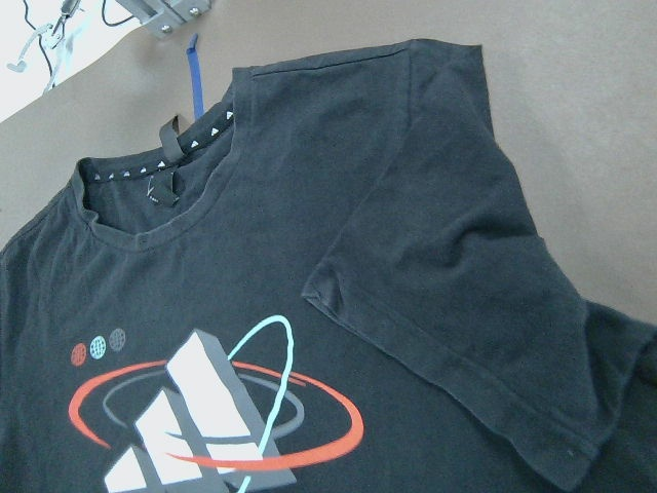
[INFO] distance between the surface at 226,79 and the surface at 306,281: 19.6 centimeters
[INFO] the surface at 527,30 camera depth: 29.1 centimeters
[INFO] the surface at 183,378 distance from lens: 34.5 centimeters
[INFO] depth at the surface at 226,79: 39.6 centimeters
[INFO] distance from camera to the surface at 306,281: 31.2 centimeters
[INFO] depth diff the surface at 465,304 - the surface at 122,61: -21.9 centimeters
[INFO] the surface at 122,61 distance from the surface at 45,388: 31.1 centimeters
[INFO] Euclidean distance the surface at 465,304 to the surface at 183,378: 21.4 centimeters
